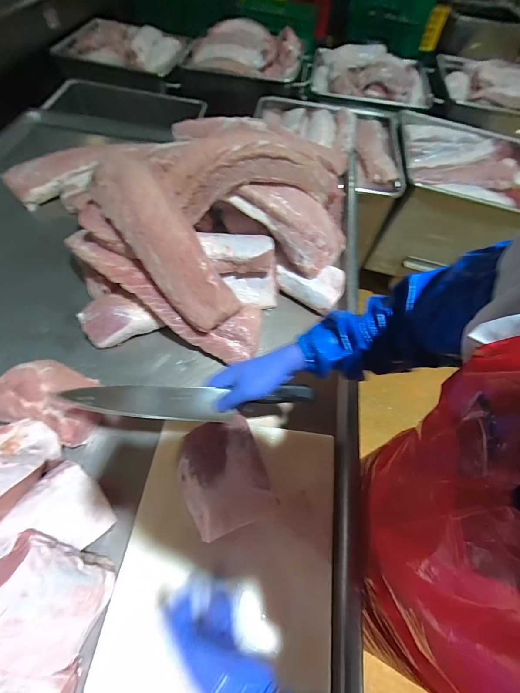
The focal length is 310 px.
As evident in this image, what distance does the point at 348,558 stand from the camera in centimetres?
46.6

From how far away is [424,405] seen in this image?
134.0 centimetres

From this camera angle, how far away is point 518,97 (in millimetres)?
1558

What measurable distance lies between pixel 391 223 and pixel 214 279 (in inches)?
41.18

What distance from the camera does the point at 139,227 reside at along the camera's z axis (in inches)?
21.14

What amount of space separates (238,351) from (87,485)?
0.326 metres

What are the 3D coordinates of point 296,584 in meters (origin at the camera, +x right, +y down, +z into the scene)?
(0.054, 0.347, 0.446)

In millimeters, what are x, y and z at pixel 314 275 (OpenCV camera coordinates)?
(120, -155, 673)

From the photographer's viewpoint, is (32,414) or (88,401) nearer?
(88,401)

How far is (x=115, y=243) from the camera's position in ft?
1.924

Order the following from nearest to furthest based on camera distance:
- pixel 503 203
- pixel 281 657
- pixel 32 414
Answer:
pixel 281 657 → pixel 32 414 → pixel 503 203

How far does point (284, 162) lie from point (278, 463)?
54.2 centimetres

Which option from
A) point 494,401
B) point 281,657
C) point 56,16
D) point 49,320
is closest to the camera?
point 494,401

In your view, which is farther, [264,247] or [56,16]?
[56,16]

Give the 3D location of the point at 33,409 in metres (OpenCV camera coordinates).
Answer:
(-0.369, 0.103, 0.500)

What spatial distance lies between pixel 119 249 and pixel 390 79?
1.818 metres

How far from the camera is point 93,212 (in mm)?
586

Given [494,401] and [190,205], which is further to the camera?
[190,205]

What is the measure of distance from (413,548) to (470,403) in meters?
0.134

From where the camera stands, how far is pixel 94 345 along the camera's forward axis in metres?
0.613

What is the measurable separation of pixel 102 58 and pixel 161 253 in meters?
2.100

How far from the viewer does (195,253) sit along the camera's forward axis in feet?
1.767

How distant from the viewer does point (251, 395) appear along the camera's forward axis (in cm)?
42.6
